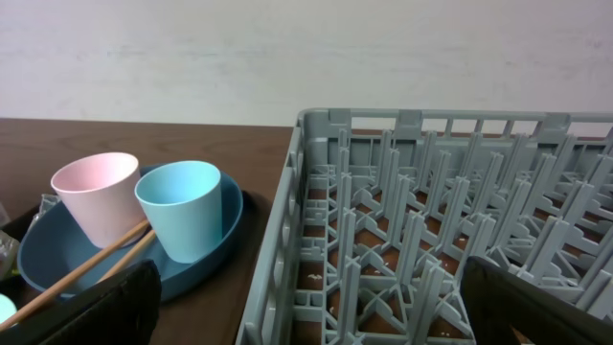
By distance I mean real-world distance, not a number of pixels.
1. Give me the direct distance from pixel 192,285 to pixel 153,212. Roughly is fine.
3 inches
2. Checking: how far is pixel 36,160 from my camera right now? Roughly is fine.
20 inches
3. i need the depth for pixel 184,262
Roughly is fine.
12 inches
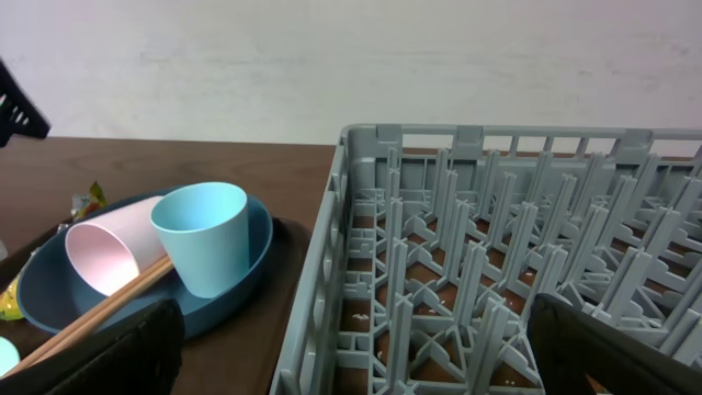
4. Give me the direct distance from pixel 376,96 to pixel 563,294. Roughly is fine.
15 inches
5. Checking: how far is pixel 376,96 from my camera right now? Roughly is fine.
22 inches
6. i need the depth for pixel 88,90
Roughly is fine.
24 inches
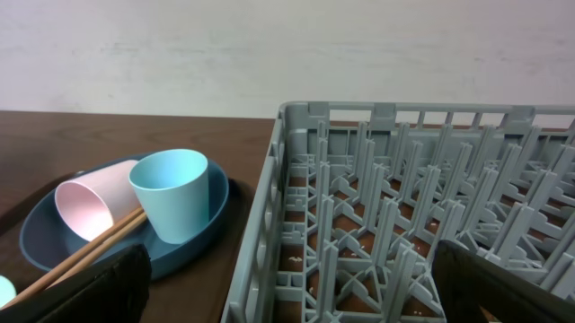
7. Give me the direct distance from pixel 455,268 to pixel 317,267. Roughly is fine.
8 inches
8. Checking: how far is pixel 212,116 from my camera right now? Roughly is fine.
25 inches
9. i need the depth for pixel 536,256
Roughly is fine.
11 inches
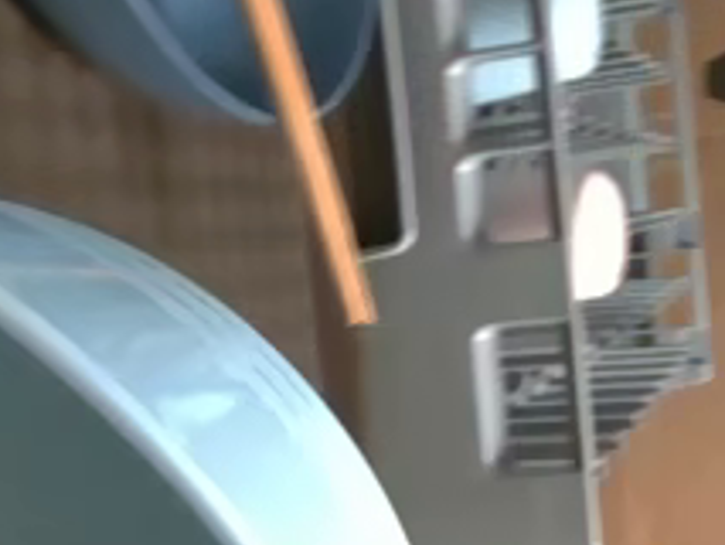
10. Give me the direct distance from pixel 454,413 to pixel 706,475. Roughly is fine.
25 inches
11. Checking: how far is pixel 454,413 from my camera right now? Roughly is fine.
18 inches
12. i need the depth for pixel 304,39
Roughly is fine.
15 inches
